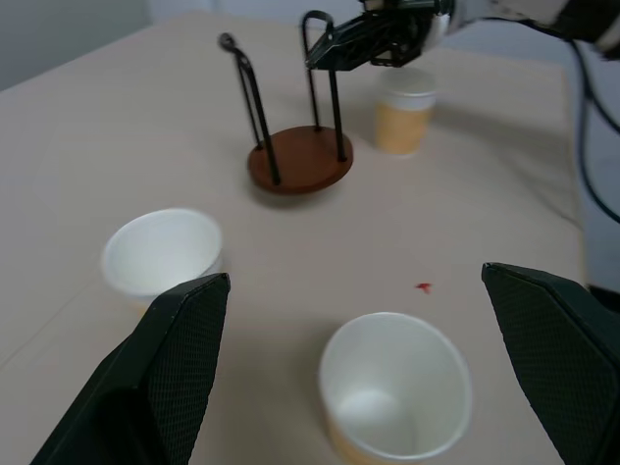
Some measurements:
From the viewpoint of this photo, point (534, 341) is 0.080 meters away.
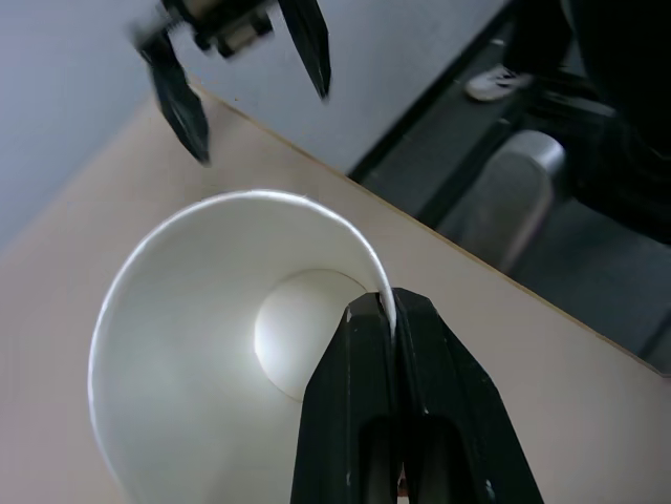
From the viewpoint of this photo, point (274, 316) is 0.150 meters away.
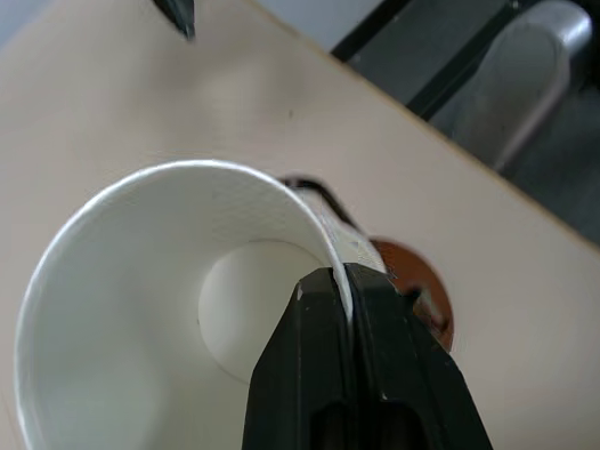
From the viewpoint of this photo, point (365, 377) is 0.063 meters away.
